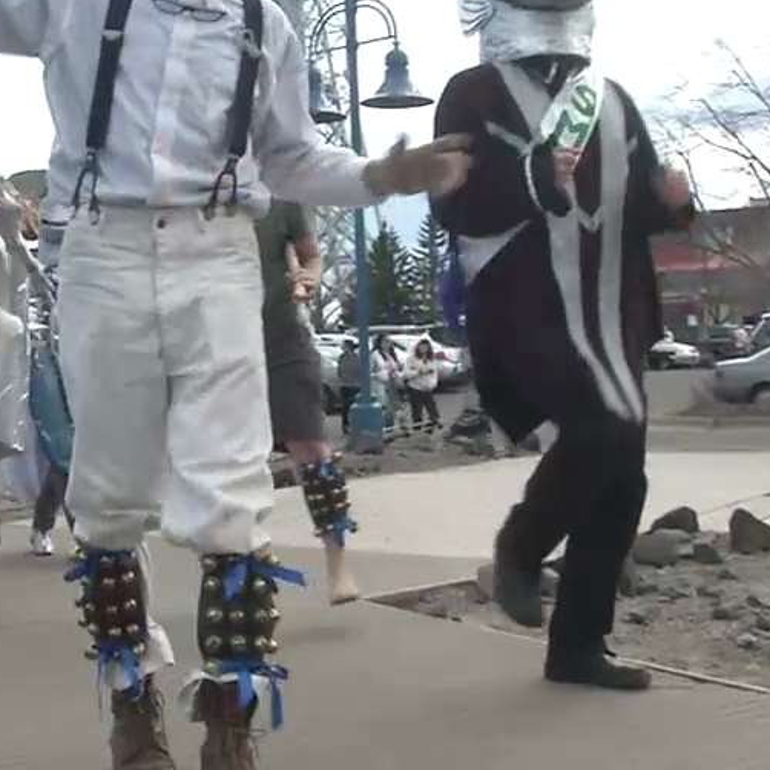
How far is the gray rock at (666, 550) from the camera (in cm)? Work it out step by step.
Opposite edges: (632, 548), (691, 548)
Physical size ≈ 23.9 cm
Apparent size = 691 - 632 = 59 px
Focal length ≈ 1590 px
Distance from the camera = focal length * physical size / apparent size = 1590 * 23.9 / 59 = 644.1 cm
